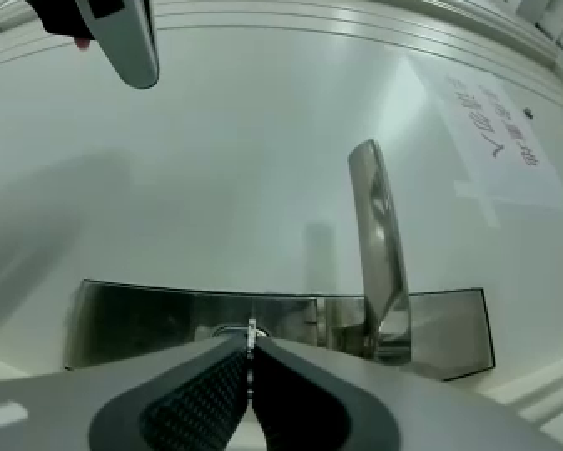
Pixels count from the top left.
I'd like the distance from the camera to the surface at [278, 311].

0.166 m

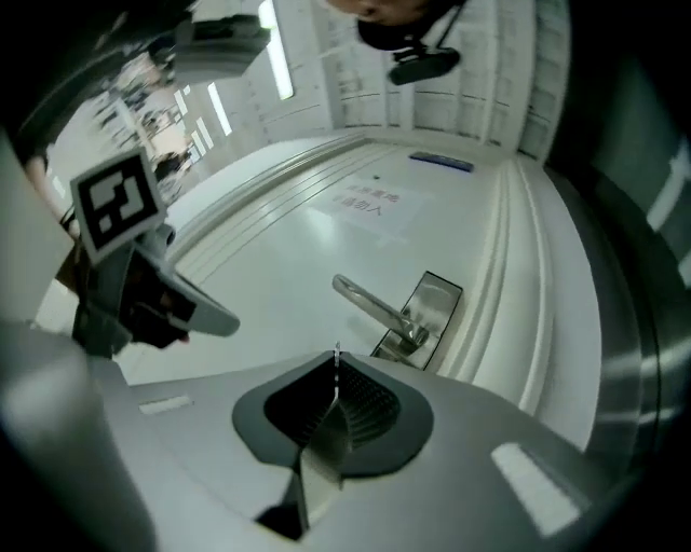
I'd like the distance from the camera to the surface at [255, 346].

0.244 m

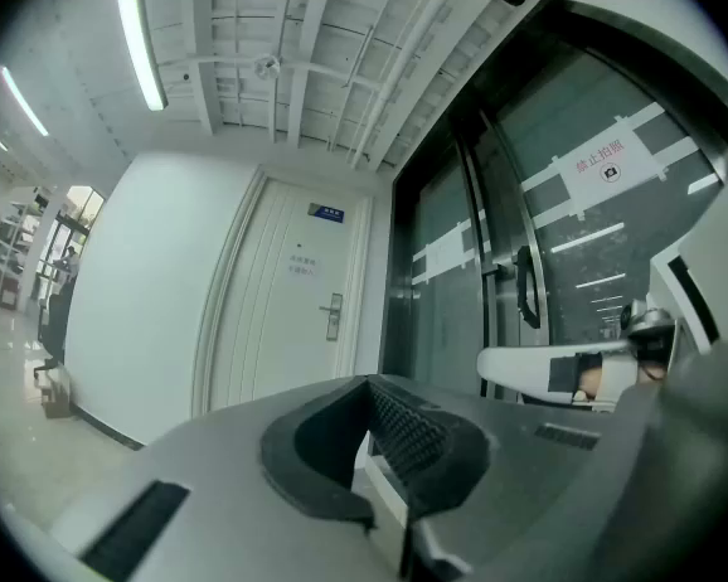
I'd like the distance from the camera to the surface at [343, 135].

1.447 m

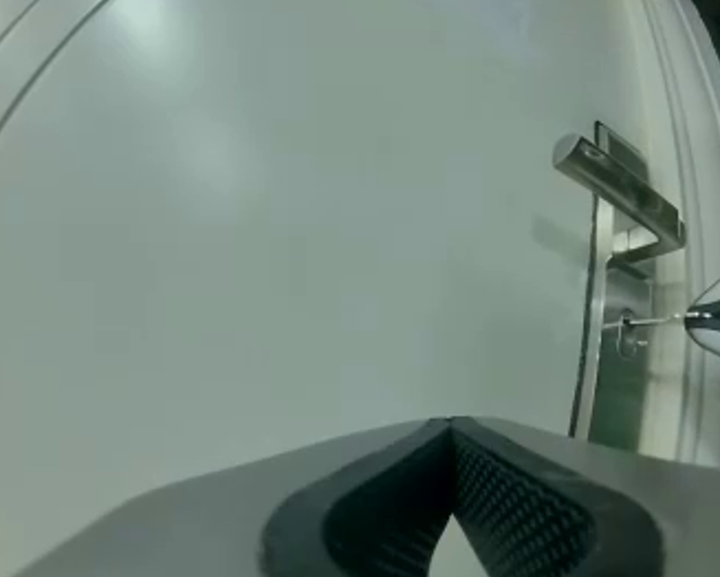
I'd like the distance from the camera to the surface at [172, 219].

0.174 m

